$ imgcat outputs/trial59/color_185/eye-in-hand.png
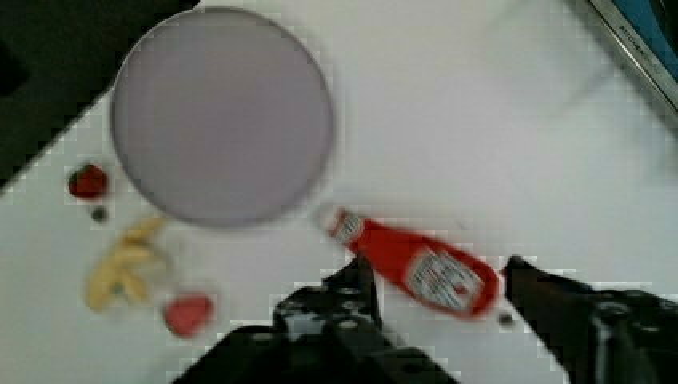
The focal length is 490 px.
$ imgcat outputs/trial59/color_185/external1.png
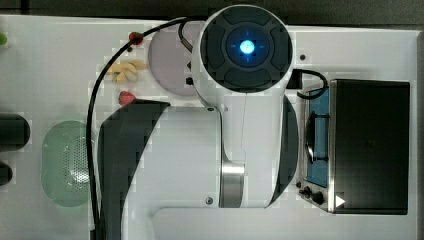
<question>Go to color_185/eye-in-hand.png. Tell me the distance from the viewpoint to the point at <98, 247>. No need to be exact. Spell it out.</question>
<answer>Five hundred fifty-three millimetres.</answer>
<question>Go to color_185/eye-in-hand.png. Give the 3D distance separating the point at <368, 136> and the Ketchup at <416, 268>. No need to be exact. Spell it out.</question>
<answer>One hundred fifty-six millimetres.</answer>
